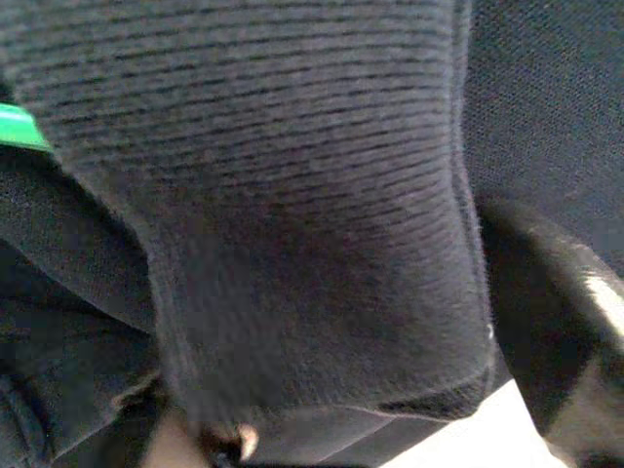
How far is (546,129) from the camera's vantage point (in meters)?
0.089

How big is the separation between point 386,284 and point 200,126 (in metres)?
0.034

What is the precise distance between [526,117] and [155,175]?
7.7 cm

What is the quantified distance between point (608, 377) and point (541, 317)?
11 millimetres

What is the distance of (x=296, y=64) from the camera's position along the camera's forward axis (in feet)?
0.171

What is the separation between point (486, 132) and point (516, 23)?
0.070 feet

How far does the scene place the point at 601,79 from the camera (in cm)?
8.5

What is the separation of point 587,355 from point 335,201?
1.66 inches

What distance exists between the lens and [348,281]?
0.186 ft

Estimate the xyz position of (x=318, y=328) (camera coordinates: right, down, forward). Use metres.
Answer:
(0.000, 0.015, 0.060)

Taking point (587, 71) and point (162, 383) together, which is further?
point (587, 71)

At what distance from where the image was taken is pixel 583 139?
9.2 cm

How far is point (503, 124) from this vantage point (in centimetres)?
8.6

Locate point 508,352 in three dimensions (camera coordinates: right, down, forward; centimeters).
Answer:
(3.4, 2.2, 7.0)

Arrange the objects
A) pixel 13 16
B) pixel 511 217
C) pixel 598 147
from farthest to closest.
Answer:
pixel 598 147, pixel 511 217, pixel 13 16

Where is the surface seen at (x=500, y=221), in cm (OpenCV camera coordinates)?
(3.4, -0.2, 7.3)

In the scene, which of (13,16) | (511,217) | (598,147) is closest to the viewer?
(13,16)

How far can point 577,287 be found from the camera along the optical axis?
0.196 ft

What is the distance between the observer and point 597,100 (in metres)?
0.088

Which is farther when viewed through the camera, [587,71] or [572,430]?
[587,71]

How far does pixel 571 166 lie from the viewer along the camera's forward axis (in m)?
0.093

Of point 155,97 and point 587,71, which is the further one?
point 587,71

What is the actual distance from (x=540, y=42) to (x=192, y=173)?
7.2 cm
